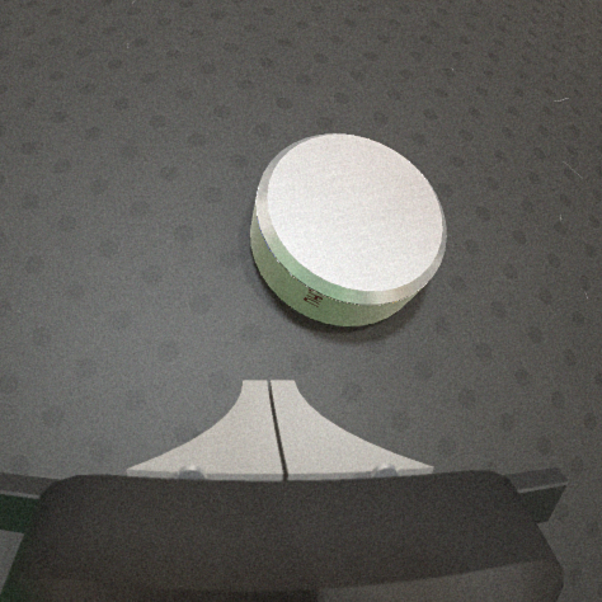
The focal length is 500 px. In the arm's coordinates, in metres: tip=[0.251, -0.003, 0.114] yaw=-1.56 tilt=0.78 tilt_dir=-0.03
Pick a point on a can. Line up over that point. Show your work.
Can: pixel (346, 229)
Going straight down, the gripper lands at: (244, 422)
Offset right in the image: about 0.037 m
Offset up in the image: about 0.073 m
Image right, in the arm's axes = (cos(yaw), sin(yaw)) = (cos(-1.56), sin(-1.56)) = (0.011, -1.000)
Image up, in the arm's axes = (-sin(yaw), cos(yaw)) = (1.000, 0.011)
Move = offset right * image right + offset up * image up = 0.037 * (0.011, -1.000) + 0.073 * (1.000, 0.011) = (0.073, -0.036) m
New position = tip + move = (0.251, -0.003) + (0.073, -0.036) = (0.324, -0.039) m
Distance to move = sqrt(0.073^2 + (-0.036)^2) = 0.081 m
Lined up before the move (within 0.02 m)? 0.081 >= 0.02, so no
